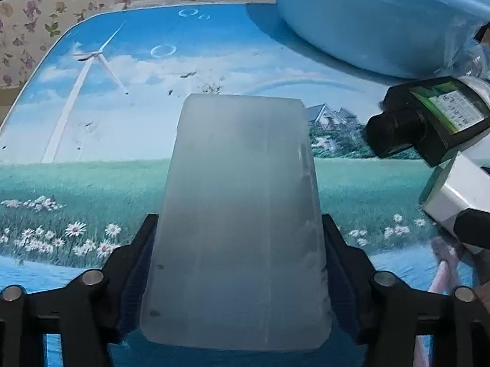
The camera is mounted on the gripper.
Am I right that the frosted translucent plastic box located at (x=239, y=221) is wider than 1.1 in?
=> yes
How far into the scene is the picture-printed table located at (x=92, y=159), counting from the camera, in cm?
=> about 15.1 cm
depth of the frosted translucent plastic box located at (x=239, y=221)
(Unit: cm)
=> about 9.7 cm
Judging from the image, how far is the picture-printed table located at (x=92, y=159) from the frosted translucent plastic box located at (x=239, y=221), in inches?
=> about 3.9 in
